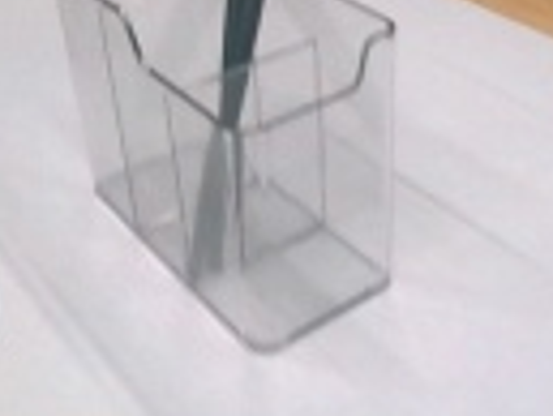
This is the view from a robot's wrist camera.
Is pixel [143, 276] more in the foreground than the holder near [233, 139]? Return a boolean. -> false
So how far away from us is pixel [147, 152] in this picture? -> about 32.1 cm
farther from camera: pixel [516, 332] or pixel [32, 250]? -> pixel [32, 250]
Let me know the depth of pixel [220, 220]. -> about 29.2 cm
